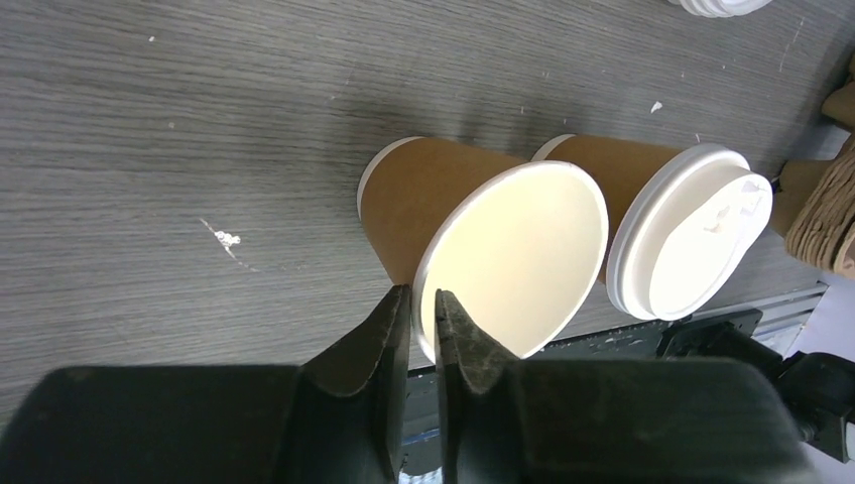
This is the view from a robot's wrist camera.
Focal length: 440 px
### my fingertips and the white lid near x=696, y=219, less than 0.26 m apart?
yes

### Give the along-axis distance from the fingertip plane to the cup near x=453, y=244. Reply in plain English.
I'd say 0.008 m.

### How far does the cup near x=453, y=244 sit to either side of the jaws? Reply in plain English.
0.011 m right, roughly.

